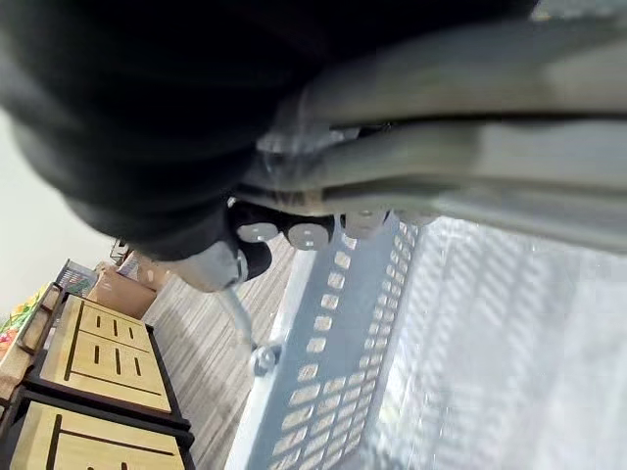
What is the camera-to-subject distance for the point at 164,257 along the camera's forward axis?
0.078 m

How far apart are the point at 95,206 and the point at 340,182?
5.2 cm

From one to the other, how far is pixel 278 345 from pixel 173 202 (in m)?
0.108

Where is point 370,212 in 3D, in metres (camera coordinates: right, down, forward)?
(0.019, -0.010, 0.088)

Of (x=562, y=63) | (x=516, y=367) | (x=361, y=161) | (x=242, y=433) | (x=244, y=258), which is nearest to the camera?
(x=562, y=63)

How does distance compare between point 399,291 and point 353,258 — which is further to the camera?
point 399,291

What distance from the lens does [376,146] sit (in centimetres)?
6.3

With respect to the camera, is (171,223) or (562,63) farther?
(171,223)

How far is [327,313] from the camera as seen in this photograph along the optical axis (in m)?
0.179

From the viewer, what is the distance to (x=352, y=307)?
20.5 centimetres

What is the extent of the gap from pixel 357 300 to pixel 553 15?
18.7cm

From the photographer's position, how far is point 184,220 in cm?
7.0

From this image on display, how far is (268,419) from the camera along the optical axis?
0.497 ft

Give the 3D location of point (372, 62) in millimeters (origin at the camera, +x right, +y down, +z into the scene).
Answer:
(13, -36, 58)

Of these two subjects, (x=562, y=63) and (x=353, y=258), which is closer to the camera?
(x=562, y=63)

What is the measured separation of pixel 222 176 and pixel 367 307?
184 millimetres

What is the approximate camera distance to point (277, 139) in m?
0.070

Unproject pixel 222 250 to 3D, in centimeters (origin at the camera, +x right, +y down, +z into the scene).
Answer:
(-2.4, 0.1, 8.7)

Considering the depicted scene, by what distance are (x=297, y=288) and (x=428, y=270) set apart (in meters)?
0.161

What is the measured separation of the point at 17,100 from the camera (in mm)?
46

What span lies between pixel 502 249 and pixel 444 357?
10.2 centimetres

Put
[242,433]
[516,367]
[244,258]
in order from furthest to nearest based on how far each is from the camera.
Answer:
[516,367] → [242,433] → [244,258]

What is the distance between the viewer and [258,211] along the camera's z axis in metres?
0.091
